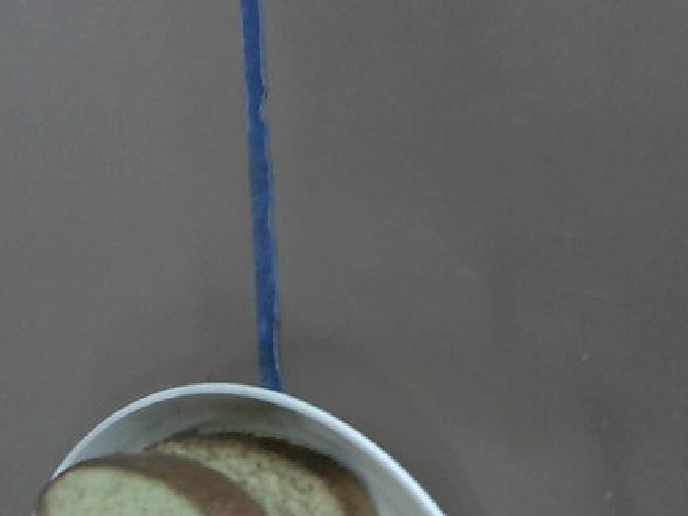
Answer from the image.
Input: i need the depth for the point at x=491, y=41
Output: About 247 mm.
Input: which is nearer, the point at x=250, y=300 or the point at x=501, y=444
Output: The point at x=501, y=444.
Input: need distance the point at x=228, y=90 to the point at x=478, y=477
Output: About 173 mm.
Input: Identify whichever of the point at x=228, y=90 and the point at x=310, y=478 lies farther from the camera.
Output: The point at x=228, y=90.
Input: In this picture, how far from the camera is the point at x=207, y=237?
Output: About 293 mm.
